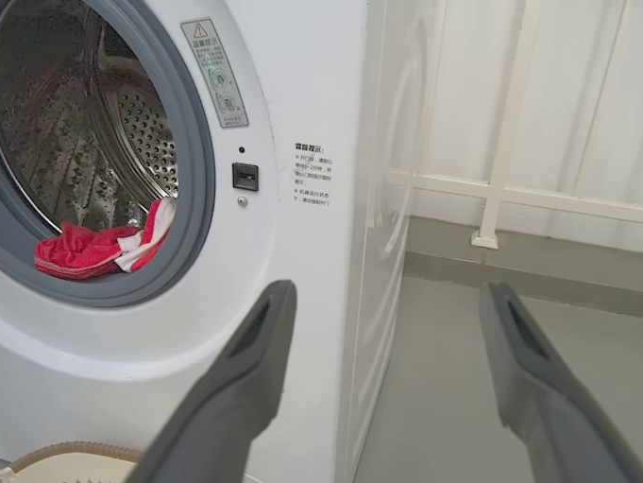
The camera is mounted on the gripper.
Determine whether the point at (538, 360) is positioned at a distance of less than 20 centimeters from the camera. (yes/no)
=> Yes
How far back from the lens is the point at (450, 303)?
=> The camera is 114.4 centimeters from the point at (450, 303).
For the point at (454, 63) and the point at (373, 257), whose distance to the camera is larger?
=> The point at (454, 63) is further away.
